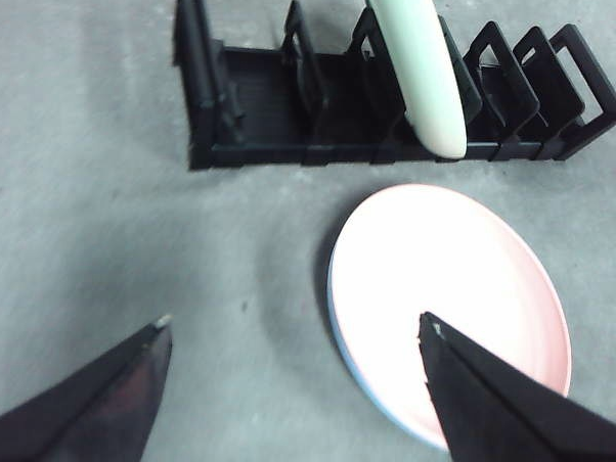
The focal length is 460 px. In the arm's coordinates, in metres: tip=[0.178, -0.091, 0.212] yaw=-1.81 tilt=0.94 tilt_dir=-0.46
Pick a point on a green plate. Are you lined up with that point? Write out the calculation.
Green plate: at (415, 59)
Where the gripper would land if lowered straight down: (209, 428)
Error right in the picture ≈ 0.093 m
Error up in the picture ≈ 0.198 m
Picture right, in the arm's axes = (cos(yaw), sin(yaw)) = (cos(-1.81), sin(-1.81)) = (-0.237, -0.972)
Picture up, in the arm's axes = (-sin(yaw), cos(yaw)) = (0.972, -0.237)
Move = error right · picture right + error up · picture up = 0.093 · (-0.237, -0.972) + 0.198 · (0.972, -0.237) = (0.170, -0.137) m
New position = tip + move = (0.178, -0.091) + (0.170, -0.137) = (0.348, -0.228) m
Length of the move = √(0.170² + (-0.137)²) = 0.218 m
Lined up (within 0.02 m)? 0.218 ≥ 0.02, so no
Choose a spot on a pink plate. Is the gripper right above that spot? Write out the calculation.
Pink plate: at (452, 298)
Where the gripper would land if lowered straight down: (209, 428)
Error right in the picture ≈ 0.186 m
Error up in the picture ≈ 0.101 m
Picture right, in the arm's axes = (cos(yaw), sin(yaw)) = (cos(-1.81), sin(-1.81)) = (-0.237, -0.972)
Picture up, in the arm's axes = (-sin(yaw), cos(yaw)) = (0.972, -0.237)
Move = error right · picture right + error up · picture up = 0.186 · (-0.237, -0.972) + 0.101 · (0.972, -0.237) = (0.054, -0.205) m
New position = tip + move = (0.178, -0.091) + (0.054, -0.205) = (0.232, -0.296) m
Length of the move = √(0.054² + (-0.205)²) = 0.212 m
Lined up (within 0.02 m)? 0.212 ≥ 0.02, so no
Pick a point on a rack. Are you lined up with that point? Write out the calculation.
Rack: at (370, 104)
Where the gripper would land if lowered straight down: (209, 428)
Error right in the picture ≈ 0.112 m
Error up in the picture ≈ 0.258 m
Picture right, in the arm's axes = (cos(yaw), sin(yaw)) = (cos(-1.81), sin(-1.81)) = (-0.237, -0.972)
Picture up, in the arm's axes = (-sin(yaw), cos(yaw)) = (0.972, -0.237)
Move = error right · picture right + error up · picture up = 0.112 · (-0.237, -0.972) + 0.258 · (0.972, -0.237) = (0.224, -0.170) m
New position = tip + move = (0.178, -0.091) + (0.224, -0.170) = (0.402, -0.261) m
Length of the move = √(0.224² + (-0.170)²) = 0.281 m
Lined up (within 0.02 m)? 0.281 ≥ 0.02, so no
